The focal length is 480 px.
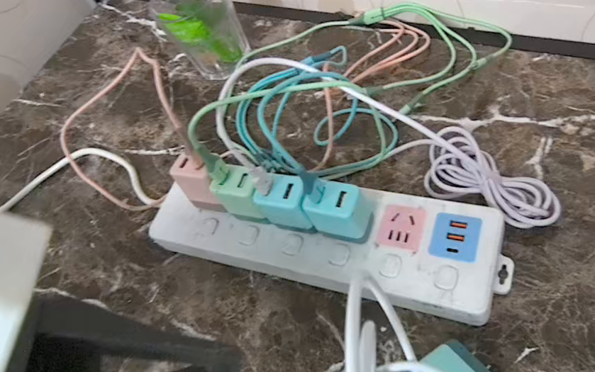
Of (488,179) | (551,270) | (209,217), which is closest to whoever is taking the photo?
(551,270)

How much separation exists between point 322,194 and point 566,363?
196 mm

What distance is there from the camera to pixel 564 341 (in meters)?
0.303

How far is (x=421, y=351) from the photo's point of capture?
13.20 inches

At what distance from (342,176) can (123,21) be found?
449 mm

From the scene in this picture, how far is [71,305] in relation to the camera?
0.207 metres

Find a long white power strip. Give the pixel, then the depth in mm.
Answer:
(330, 256), 367 mm

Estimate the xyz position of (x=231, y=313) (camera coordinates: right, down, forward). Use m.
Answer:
(-0.052, 0.100, 0.410)

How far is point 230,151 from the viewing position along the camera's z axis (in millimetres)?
495

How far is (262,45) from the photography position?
58.1cm

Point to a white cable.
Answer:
[357,338]

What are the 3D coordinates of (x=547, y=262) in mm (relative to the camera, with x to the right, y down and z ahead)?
(187, 53, 333)

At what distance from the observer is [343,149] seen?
0.458 metres

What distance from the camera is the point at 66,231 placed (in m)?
0.532

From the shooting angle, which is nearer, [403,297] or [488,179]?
[403,297]

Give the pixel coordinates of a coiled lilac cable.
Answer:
(491, 184)

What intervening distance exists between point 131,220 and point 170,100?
15.1 centimetres

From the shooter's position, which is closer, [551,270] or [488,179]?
[551,270]

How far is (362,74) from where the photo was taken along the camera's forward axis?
48.8cm

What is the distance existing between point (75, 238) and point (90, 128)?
14.6cm
